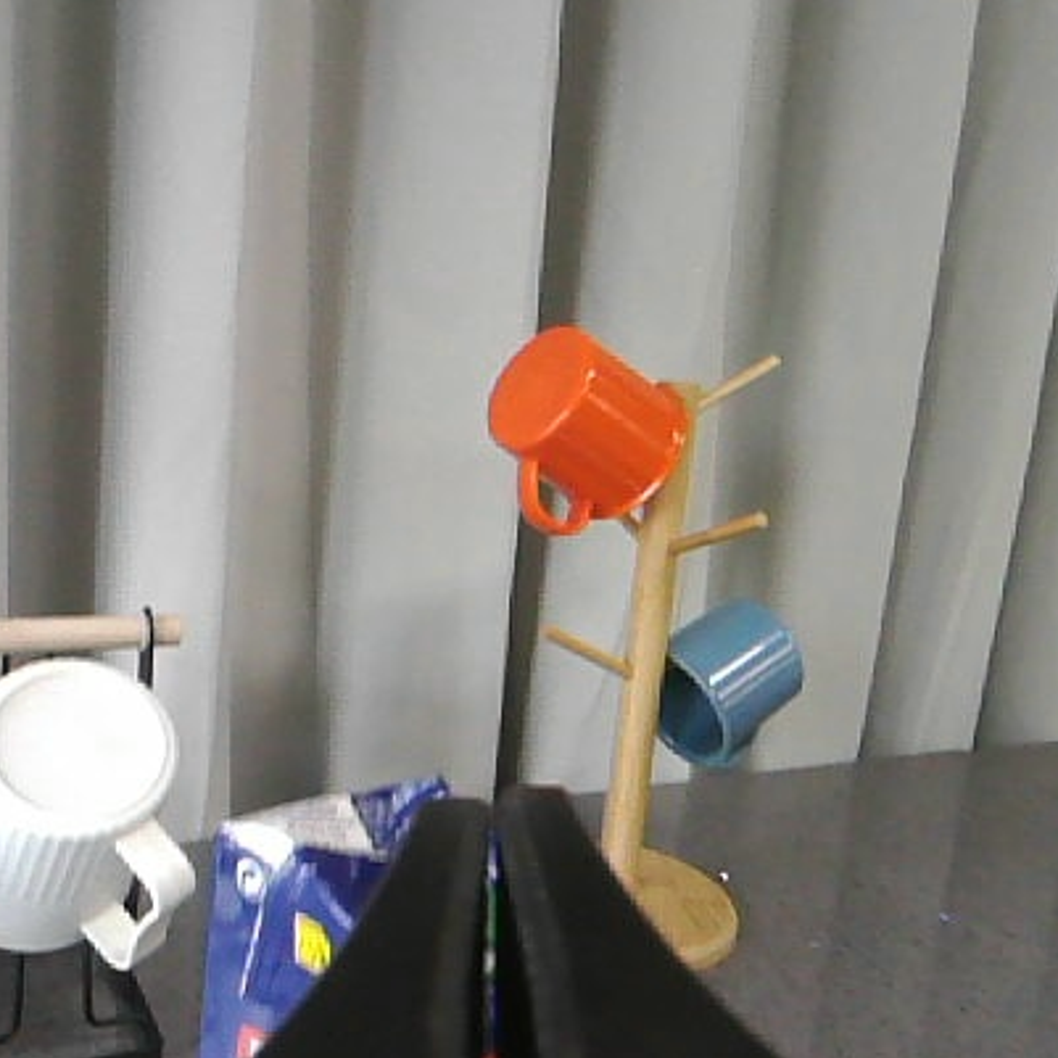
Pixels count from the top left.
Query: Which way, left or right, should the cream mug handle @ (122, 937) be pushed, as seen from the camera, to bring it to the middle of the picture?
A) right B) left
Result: A) right
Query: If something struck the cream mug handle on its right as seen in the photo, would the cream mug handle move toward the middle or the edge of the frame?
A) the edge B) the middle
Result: A) the edge
